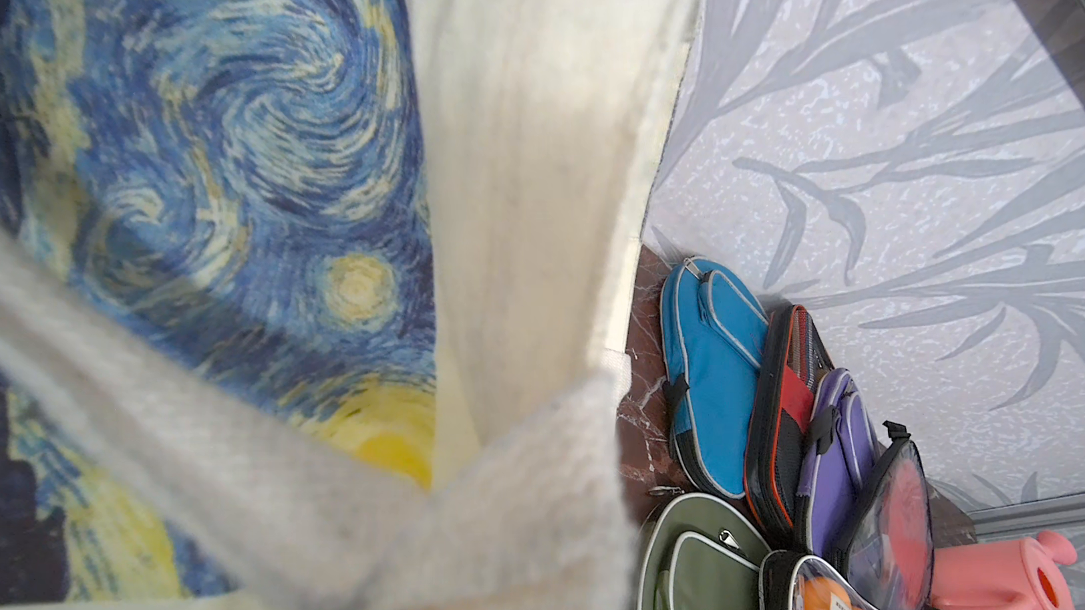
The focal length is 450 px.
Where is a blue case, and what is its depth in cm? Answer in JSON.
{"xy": [709, 307], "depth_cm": 47.9}
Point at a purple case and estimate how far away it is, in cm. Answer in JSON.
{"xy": [843, 438], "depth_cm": 51.8}
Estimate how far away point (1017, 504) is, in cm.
76.7
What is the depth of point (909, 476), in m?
0.560
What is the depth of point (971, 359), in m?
0.589
